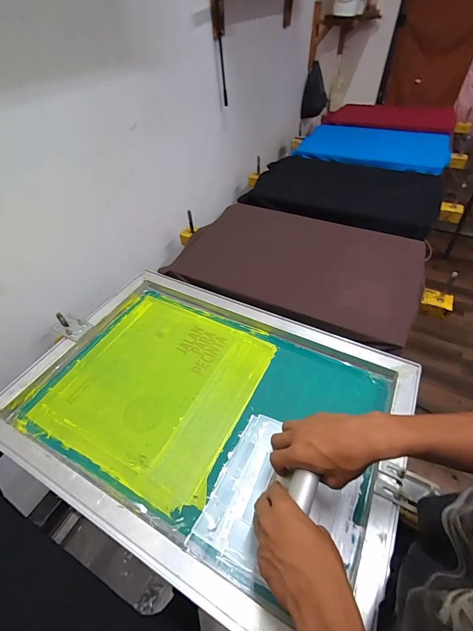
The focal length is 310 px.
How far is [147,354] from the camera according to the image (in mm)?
638

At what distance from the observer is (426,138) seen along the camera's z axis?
1479mm

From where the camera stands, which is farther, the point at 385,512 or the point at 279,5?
the point at 279,5

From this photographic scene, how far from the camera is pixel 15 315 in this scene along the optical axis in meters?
0.936

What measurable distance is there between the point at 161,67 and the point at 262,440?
107.7 cm

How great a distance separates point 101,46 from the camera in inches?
33.73

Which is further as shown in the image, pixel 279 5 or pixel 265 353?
pixel 279 5

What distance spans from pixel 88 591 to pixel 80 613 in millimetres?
31

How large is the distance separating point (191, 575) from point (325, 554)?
0.196m

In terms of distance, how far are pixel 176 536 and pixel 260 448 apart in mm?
168

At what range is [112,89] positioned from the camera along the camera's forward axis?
964 millimetres

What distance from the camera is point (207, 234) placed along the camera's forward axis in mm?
981

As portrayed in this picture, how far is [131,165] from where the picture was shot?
1.152 metres

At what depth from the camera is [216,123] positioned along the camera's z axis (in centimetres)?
115.2

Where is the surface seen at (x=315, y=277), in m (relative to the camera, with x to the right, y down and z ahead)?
(0.212, -0.102, 0.821)

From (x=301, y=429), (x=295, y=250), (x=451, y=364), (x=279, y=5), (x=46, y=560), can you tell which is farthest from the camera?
(x=451, y=364)

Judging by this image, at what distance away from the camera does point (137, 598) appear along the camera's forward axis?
1.467ft

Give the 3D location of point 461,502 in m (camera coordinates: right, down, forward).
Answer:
(0.205, 0.170, 0.277)

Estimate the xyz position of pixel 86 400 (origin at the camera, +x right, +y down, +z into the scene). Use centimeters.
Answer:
(-28.0, 16.0, 57.4)

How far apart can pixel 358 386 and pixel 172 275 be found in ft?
1.777

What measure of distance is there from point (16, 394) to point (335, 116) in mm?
1997

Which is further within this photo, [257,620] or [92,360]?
[92,360]

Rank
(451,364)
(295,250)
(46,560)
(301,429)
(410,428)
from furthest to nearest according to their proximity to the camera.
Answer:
1. (451,364)
2. (295,250)
3. (46,560)
4. (301,429)
5. (410,428)
